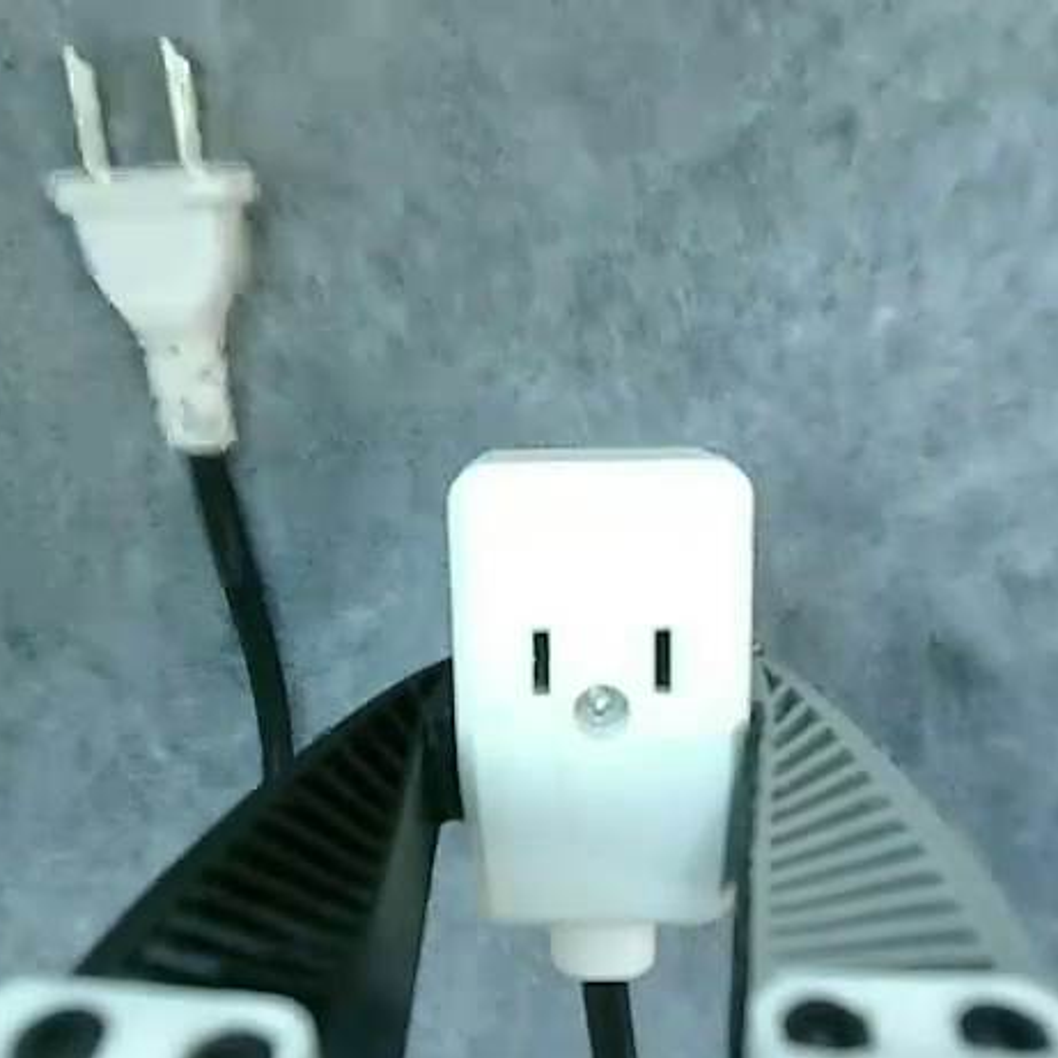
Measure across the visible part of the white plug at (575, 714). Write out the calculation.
Physical size ≈ 3.2 cm
Edges: (457, 714), (747, 714)
Size in pixels = 747 − 457 = 290 px
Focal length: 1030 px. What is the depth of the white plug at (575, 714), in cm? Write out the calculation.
Distance from the camera = focal length × physical size / size in pixels = 1030 × 3.2 / 290 = 11.4 cm
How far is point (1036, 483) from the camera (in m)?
0.143
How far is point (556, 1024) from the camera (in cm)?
18.0
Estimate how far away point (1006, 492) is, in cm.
14.3
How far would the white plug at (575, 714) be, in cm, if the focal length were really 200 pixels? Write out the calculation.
Distance from the camera = focal length × physical size / size in pixels = 200 × 3.2 / 290 = 2.2 cm
